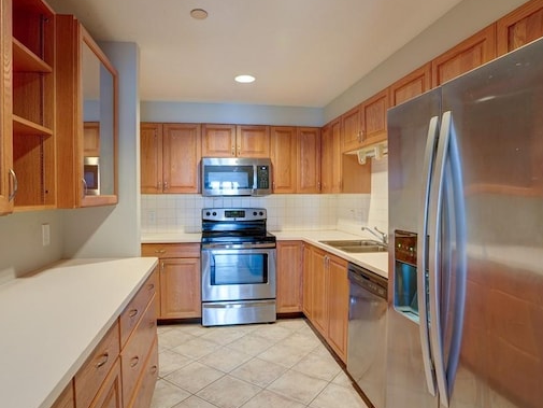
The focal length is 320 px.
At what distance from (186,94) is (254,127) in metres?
0.80

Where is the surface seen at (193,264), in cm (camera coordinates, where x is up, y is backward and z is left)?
(-61, -321, 79)

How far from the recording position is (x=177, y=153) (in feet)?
11.5

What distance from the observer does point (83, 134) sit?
1649 millimetres

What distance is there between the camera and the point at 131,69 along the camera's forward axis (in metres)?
2.19

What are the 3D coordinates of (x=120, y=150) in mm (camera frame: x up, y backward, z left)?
(368, -2187, 1033)

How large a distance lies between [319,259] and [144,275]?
1656 mm

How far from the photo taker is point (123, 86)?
2.19 metres

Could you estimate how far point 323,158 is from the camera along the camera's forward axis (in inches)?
148

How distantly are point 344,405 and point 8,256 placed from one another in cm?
208

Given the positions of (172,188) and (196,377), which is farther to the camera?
(172,188)

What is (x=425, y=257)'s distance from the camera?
1.13 meters

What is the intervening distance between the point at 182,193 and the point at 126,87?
1503 millimetres

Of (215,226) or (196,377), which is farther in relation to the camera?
(215,226)

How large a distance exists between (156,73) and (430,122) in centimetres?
235

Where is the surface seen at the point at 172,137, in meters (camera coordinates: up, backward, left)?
(0.73, -3.49, 1.08)

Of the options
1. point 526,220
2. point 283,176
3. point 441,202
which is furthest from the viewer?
point 283,176

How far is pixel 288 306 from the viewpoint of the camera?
11.2ft

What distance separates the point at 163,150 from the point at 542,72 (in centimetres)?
324

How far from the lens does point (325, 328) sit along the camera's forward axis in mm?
2785

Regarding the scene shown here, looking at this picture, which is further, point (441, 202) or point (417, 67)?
point (417, 67)

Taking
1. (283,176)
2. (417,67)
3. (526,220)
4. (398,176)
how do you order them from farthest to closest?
(283,176)
(417,67)
(398,176)
(526,220)

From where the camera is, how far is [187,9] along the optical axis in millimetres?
1783
